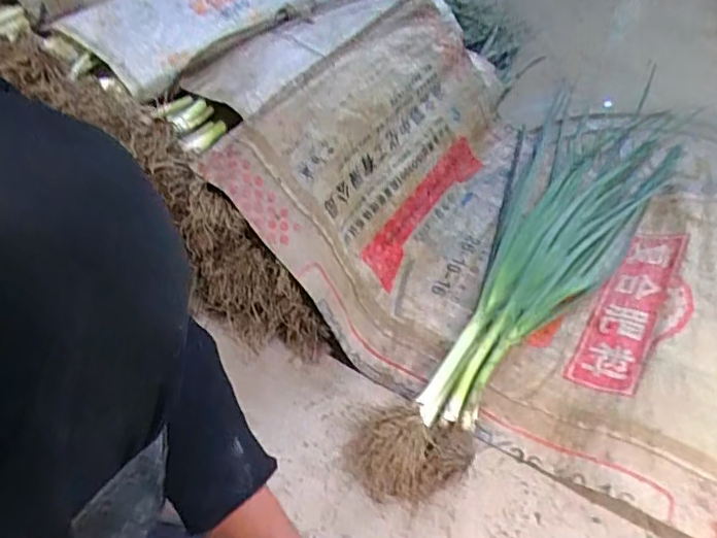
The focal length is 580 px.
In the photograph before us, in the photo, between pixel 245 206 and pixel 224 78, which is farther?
pixel 224 78

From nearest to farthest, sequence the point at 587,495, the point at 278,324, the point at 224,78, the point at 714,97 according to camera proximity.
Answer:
the point at 587,495, the point at 278,324, the point at 224,78, the point at 714,97

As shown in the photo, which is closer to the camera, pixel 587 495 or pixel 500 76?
pixel 587 495

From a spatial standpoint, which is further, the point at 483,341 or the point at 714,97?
the point at 714,97

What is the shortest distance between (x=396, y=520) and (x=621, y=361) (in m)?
0.362

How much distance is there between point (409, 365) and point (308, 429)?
16.4cm

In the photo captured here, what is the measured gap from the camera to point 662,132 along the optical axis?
1078 mm

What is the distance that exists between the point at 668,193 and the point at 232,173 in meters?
0.744

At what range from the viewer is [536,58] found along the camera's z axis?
1.288 m

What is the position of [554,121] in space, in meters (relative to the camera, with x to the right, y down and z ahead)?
(0.389, -0.293, 1.148)

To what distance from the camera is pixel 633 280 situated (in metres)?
0.864

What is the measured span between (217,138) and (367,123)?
23.2 centimetres

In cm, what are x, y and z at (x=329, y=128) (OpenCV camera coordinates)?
(-4.1, -19.4, 79.9)

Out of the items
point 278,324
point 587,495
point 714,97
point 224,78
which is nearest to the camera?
point 587,495

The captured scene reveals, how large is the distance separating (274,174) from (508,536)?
1.639 ft

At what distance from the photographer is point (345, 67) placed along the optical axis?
848 mm

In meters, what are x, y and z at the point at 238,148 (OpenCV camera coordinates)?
(-0.145, -0.145, 0.700)

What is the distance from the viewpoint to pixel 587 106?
1.208 meters

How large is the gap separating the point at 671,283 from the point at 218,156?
650mm

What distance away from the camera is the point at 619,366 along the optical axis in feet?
2.491

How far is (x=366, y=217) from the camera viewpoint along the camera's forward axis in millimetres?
835

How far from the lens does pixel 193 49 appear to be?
0.853 m

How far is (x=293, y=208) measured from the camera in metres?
0.724
